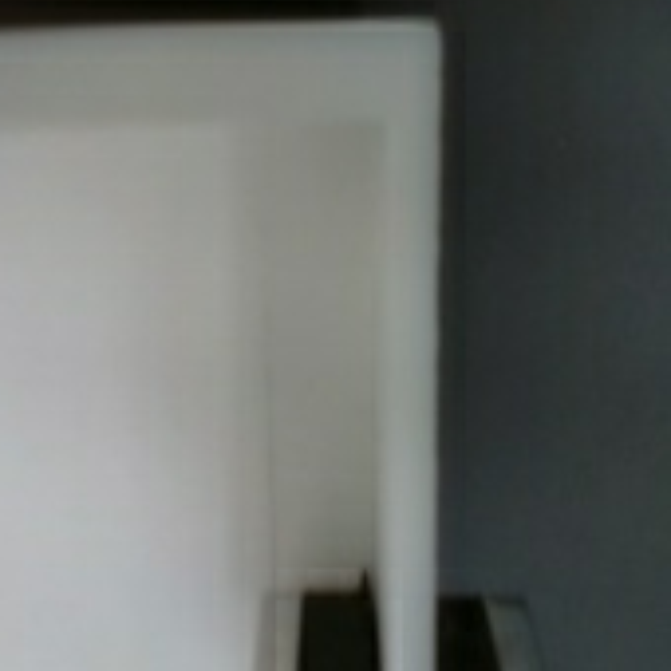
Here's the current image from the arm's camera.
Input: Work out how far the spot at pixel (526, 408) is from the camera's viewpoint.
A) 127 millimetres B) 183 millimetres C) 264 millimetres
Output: B) 183 millimetres
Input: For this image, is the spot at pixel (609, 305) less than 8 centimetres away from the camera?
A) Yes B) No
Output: B) No
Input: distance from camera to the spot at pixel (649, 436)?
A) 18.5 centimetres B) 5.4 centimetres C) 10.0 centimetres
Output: A) 18.5 centimetres
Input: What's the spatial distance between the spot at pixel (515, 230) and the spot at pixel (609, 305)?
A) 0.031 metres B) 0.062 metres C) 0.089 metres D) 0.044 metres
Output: A) 0.031 metres
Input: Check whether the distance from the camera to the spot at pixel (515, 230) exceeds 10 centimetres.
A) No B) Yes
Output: B) Yes
